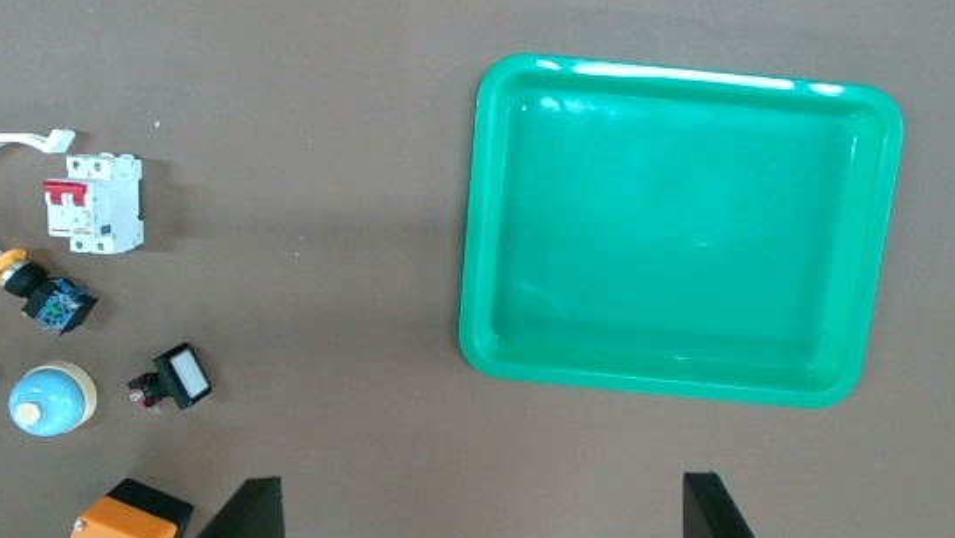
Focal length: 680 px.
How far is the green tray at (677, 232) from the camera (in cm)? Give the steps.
True size ≈ 33.3 cm
Edge pixels: (468, 212), (882, 251)
Apparent size = √((882 - 468)² + (251 - 212)²) = 416 px
Distance from the camera = focal length × true size / apparent size = 680 × 33.3 / 416 = 54.4 cm
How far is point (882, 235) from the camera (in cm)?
53.8
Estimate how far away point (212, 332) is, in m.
0.596
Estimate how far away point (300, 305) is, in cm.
58.9
